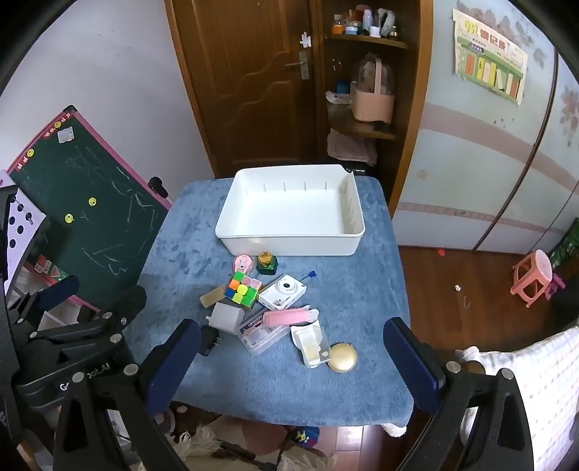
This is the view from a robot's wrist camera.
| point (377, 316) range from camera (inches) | 16 |
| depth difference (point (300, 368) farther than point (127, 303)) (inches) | 10 |
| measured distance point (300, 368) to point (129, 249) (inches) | 26 |
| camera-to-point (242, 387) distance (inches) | 14 |
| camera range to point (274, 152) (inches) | 59 |
